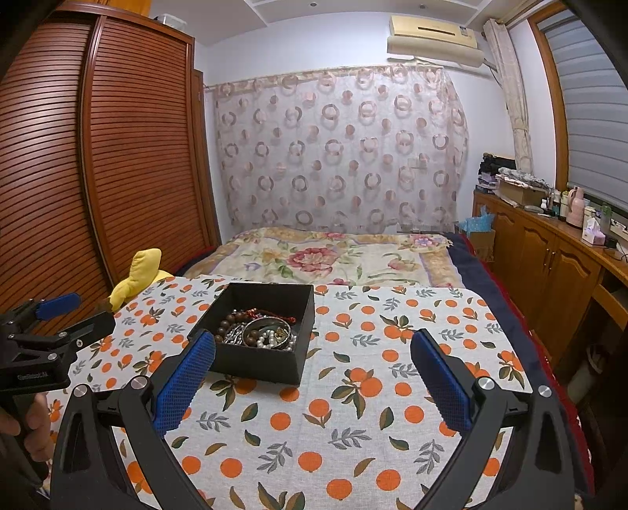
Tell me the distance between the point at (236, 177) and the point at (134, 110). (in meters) 1.48 m
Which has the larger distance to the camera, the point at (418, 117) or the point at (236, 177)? the point at (236, 177)
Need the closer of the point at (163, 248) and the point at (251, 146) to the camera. the point at (163, 248)
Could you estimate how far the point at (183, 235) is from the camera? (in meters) 1.17 m
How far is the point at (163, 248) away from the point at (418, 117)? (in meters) 2.10 m
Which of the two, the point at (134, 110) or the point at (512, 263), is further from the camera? the point at (512, 263)
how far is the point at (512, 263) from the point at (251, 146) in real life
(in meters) 2.34 m
